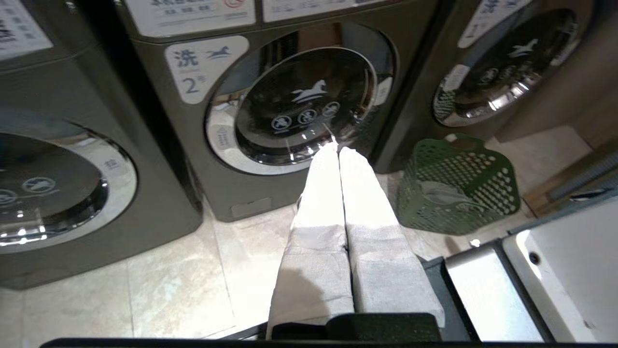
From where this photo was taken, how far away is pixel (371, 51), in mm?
765 mm
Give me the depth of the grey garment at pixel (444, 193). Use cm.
138.9 cm
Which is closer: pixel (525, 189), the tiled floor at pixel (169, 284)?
the tiled floor at pixel (169, 284)
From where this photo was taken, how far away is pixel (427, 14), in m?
0.733 m
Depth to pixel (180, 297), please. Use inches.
45.1 in
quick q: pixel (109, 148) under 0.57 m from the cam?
no
